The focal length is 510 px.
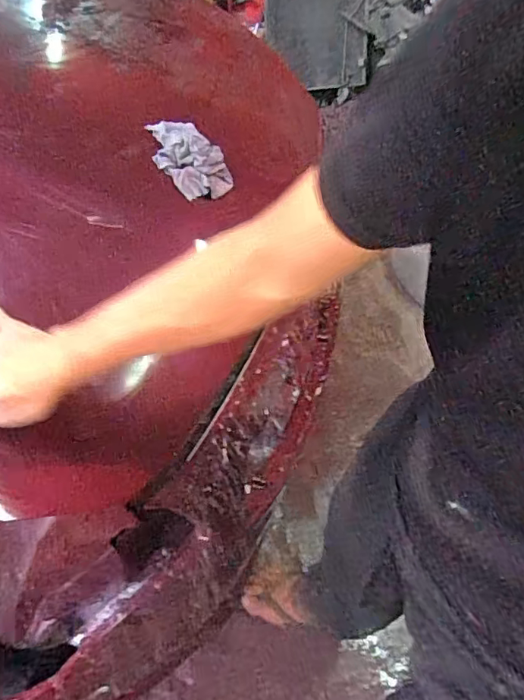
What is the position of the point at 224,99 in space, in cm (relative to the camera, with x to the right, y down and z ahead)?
(-7.9, -51.2, 95.9)

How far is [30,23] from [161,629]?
3.270 feet

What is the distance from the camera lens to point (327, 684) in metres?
1.199

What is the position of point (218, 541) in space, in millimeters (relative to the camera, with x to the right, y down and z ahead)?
(-64, 239, 703)

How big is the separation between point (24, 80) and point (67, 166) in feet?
0.722

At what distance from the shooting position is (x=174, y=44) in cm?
91.6

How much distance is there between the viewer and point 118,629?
0.631m

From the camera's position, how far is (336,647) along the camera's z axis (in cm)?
121.7

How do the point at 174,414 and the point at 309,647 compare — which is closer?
the point at 174,414

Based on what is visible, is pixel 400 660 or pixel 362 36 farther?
pixel 362 36

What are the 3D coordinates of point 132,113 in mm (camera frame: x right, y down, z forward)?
(-241, -438, 855)

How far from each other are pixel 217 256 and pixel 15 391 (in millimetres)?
248

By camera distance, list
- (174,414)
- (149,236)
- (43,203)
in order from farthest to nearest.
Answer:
(174,414) → (149,236) → (43,203)

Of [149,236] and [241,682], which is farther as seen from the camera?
[241,682]

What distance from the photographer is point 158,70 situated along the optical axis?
874 mm

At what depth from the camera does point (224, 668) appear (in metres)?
1.191

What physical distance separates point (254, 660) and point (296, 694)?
0.327 feet

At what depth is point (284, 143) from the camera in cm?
96.9

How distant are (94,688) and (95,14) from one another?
1088 millimetres

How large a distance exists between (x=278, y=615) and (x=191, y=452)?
70.6 centimetres

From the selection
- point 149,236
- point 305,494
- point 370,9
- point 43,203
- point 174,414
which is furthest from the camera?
point 370,9

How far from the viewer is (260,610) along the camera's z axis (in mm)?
1213

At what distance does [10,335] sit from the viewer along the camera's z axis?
1.684 ft
